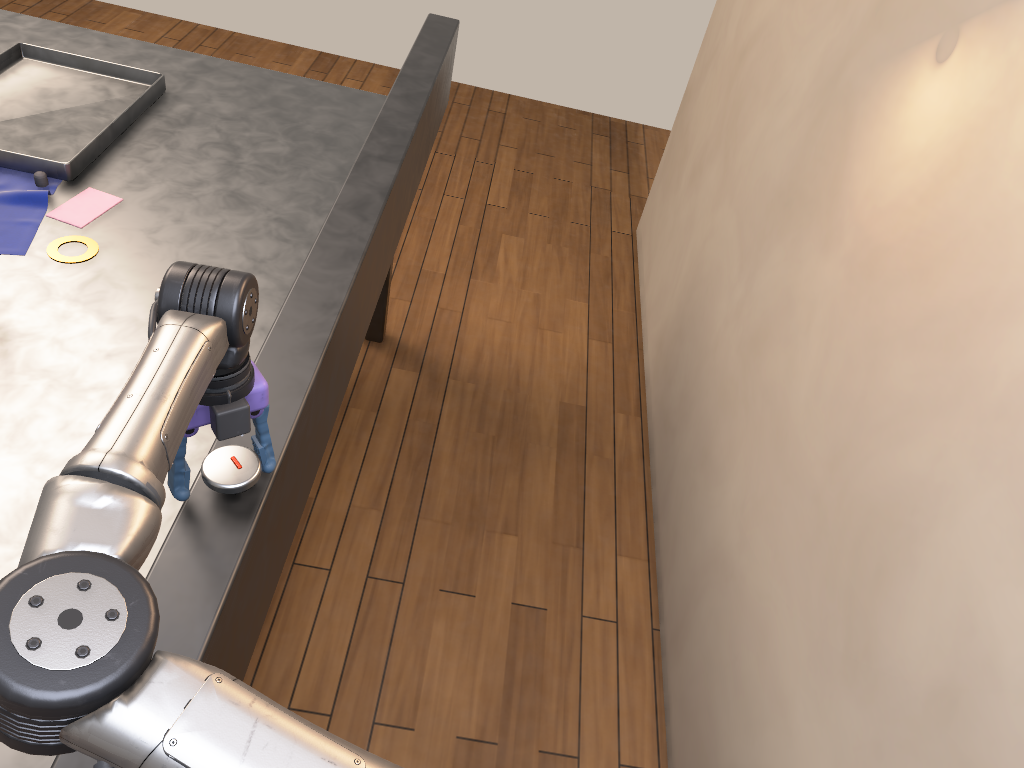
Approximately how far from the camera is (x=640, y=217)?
346.7 centimetres

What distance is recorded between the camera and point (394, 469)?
2.186m

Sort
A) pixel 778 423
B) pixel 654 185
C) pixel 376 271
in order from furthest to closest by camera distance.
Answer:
pixel 654 185 → pixel 778 423 → pixel 376 271

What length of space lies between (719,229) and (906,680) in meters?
1.423

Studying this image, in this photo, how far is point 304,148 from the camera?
1.808 m

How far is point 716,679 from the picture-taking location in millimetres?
1564

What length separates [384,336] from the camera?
2577 millimetres

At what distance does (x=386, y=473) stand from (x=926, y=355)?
1.451 meters

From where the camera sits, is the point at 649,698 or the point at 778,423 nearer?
the point at 778,423

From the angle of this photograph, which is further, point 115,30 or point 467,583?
point 115,30

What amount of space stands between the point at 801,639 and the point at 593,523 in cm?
95.4

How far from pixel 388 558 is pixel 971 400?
1.399 meters

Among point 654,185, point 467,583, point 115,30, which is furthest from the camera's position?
point 115,30

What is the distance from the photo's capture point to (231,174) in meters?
1.673

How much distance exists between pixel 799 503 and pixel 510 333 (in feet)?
4.891

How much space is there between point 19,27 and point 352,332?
147.7 cm

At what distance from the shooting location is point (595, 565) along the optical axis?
81.97 inches

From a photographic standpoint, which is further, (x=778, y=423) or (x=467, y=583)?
(x=467, y=583)

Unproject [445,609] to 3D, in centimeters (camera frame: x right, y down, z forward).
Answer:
(-16.0, 54.4, 190.5)

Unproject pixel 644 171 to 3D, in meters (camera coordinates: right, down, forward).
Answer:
(0.637, -1.021, 3.797)

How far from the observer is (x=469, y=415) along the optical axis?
2.391m

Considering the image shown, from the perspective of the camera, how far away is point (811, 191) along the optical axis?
5.185 feet

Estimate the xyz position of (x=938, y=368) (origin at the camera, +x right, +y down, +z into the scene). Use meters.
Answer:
(0.562, -0.020, 1.042)
